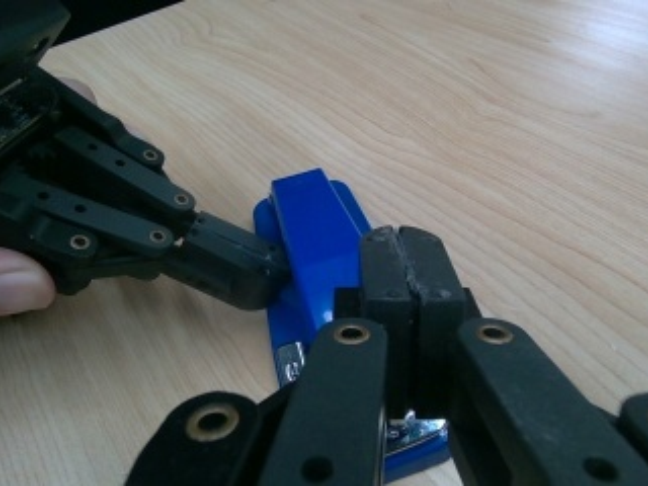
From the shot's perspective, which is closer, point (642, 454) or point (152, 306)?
point (642, 454)

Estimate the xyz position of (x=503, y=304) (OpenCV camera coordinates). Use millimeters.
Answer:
(73, 25, 173)

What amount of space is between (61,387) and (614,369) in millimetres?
207

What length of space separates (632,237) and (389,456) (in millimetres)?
144

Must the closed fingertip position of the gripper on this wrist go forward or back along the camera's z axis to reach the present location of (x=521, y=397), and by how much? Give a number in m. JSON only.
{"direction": "back", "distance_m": 0.056}

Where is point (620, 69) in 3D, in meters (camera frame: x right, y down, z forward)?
(0.193, -0.113, 0.268)

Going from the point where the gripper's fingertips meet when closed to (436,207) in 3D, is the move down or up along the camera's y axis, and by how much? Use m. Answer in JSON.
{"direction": "up", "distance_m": 0.024}

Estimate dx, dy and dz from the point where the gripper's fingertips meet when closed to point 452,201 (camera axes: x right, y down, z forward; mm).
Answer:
(45, -27, 103)

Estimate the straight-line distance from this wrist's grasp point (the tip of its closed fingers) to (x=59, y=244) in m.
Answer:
0.096

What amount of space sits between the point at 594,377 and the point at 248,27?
1.196 ft

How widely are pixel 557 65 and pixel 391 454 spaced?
273mm

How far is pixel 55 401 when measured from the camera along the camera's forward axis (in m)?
0.175

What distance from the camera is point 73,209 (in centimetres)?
14.0

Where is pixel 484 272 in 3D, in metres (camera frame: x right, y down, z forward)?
(0.069, 0.013, 0.184)

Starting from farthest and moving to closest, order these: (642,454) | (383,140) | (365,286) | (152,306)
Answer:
(383,140), (152,306), (365,286), (642,454)

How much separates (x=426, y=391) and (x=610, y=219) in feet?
0.541

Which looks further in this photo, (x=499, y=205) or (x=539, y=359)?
(x=499, y=205)

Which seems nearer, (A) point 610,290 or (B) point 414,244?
(B) point 414,244

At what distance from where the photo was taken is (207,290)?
0.527ft

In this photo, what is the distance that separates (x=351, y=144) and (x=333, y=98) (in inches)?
2.07

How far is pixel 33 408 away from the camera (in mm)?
175

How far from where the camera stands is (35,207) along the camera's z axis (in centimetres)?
13.2

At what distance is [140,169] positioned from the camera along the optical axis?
16.0 cm

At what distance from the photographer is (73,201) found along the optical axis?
0.141 meters

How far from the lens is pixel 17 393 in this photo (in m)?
0.180

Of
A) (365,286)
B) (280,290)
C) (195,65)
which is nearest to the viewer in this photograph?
(365,286)

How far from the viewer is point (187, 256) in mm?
154
